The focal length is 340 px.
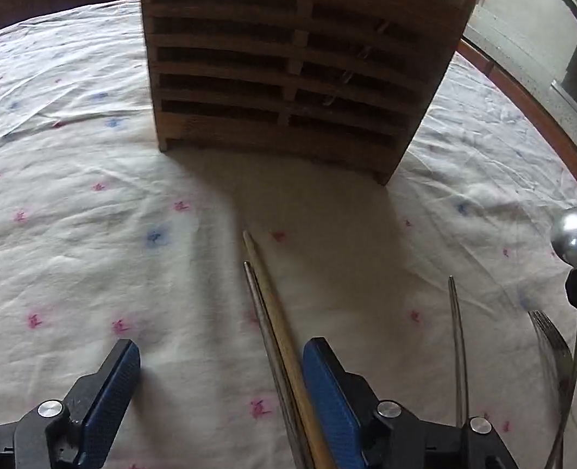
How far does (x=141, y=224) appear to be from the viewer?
14.5 centimetres

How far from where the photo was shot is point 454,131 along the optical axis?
0.272m

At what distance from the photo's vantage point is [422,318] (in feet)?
0.492

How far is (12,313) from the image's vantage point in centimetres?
10.3

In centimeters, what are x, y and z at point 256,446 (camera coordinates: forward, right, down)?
(10.2, -0.8, 7.5)

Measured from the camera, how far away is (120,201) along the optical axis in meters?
0.149

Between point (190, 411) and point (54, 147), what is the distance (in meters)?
0.171

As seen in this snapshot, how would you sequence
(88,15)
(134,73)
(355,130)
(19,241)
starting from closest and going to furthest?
(19,241), (355,130), (134,73), (88,15)

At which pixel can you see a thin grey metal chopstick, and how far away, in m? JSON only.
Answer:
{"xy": [271, 353], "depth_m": 0.125}

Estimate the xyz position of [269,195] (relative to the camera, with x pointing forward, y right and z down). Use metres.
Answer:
(0.172, -0.009, -0.020)

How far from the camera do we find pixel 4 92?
0.193 meters

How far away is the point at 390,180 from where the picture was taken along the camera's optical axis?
8.04 inches

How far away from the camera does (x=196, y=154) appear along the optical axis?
0.180 metres

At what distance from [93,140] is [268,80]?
11.1cm

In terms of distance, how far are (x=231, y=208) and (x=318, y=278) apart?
54mm

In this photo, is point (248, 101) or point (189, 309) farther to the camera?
point (248, 101)

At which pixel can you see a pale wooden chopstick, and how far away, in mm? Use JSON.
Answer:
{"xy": [299, 380], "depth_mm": 120}

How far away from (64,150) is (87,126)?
0.081 ft

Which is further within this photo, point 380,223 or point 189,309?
point 380,223
